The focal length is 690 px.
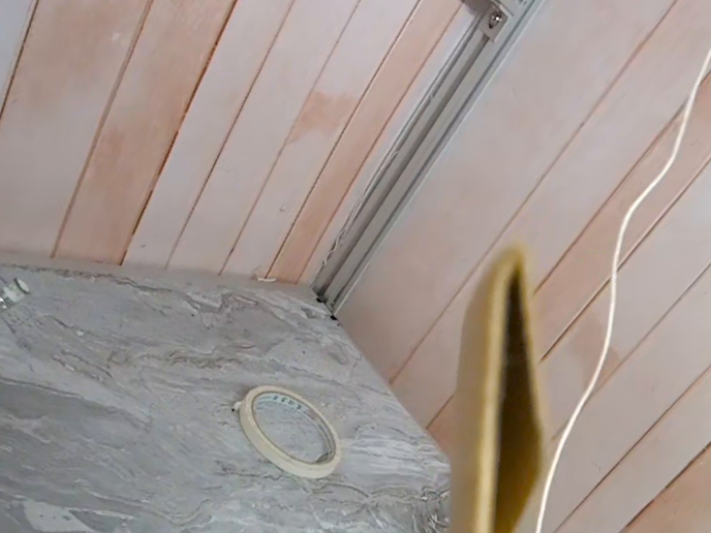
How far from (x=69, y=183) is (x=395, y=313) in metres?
0.38

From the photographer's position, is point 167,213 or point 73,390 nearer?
point 73,390

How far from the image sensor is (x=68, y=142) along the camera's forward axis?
0.59m

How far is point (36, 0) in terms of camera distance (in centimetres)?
52.3

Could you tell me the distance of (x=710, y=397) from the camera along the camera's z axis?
63.9 cm

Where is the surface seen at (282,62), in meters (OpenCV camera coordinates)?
(-0.058, -0.161, 0.673)

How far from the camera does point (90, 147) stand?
0.60 m

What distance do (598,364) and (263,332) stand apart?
34.2 cm

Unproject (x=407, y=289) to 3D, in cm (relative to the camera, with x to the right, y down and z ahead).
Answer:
(6.6, 3.1, 84.2)

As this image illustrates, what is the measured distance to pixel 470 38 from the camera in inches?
31.12

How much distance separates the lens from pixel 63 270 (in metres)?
0.59

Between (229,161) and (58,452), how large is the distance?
328mm

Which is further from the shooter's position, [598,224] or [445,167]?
[445,167]

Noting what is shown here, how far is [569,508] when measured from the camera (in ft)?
2.32

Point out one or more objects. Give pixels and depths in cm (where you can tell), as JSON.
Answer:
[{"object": "tape roll", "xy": [290, 431], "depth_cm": 58.1}, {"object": "white string", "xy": [611, 313]}]

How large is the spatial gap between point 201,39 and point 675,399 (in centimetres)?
52.6

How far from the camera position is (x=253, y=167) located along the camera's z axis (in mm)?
718

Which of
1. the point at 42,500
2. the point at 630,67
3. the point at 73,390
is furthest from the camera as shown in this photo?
the point at 630,67
